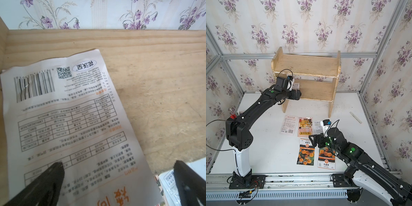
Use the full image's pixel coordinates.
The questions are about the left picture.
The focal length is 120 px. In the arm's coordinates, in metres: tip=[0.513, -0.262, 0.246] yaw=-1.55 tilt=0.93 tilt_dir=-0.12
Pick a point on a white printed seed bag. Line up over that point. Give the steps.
White printed seed bag: pixel (66, 115)
Spot straight below the gripper: (117, 166)
Gap right in the image ≈ -0.051 m
Gap up in the image ≈ 0.043 m
Image right, in the arm's axes = (cos(yaw), sin(yaw)) = (cos(-1.55), sin(-1.55)) = (0.021, -1.000)
Image up, in the arm's axes = (-sin(yaw), cos(yaw)) = (1.000, 0.021)
Move = gap right × image right + gap up × image up = -0.051 × (0.021, -1.000) + 0.043 × (1.000, 0.021) = (0.042, 0.052) m
Goal = tip + move = (0.513, -0.262) + (0.042, 0.052) = (0.555, -0.210) m
Length of the move = √(0.042² + 0.052²) = 0.067 m
Lined up before the move (within 0.02 m)? 0.067 ≥ 0.02, so no
